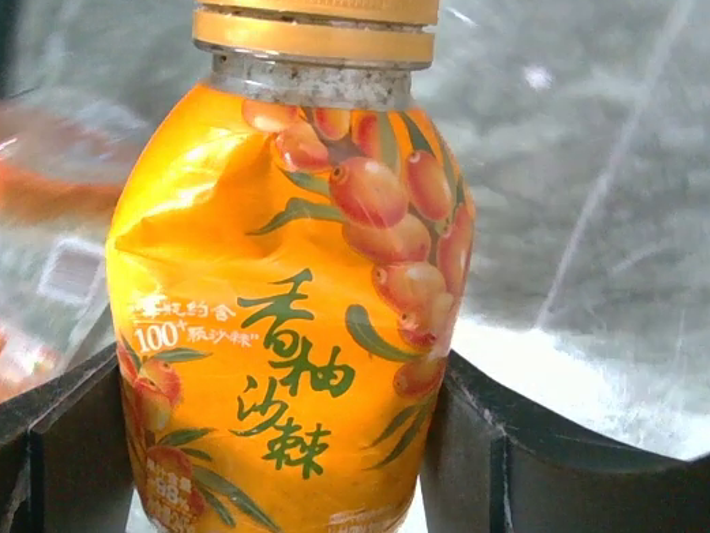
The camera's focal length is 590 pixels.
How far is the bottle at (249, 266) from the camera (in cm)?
9.3
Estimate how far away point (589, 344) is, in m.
0.172
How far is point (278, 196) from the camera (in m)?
0.084
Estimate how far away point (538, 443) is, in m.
0.077
